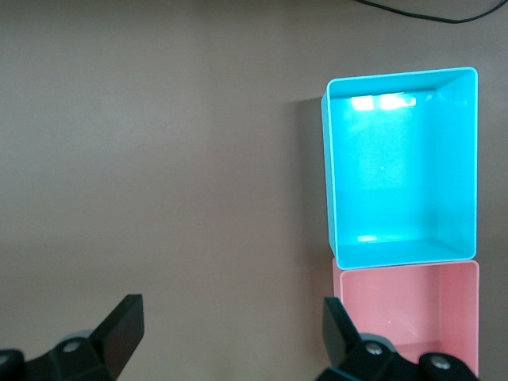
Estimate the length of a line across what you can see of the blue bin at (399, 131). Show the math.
True span ~ 32.4 cm
Edge pixels: (398, 74), (409, 264)
Span in the image = sqrt((409 - 398)**2 + (264 - 74)**2) = 190 px
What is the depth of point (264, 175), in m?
0.609
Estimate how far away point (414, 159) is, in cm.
60.1
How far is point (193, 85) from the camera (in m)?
0.591
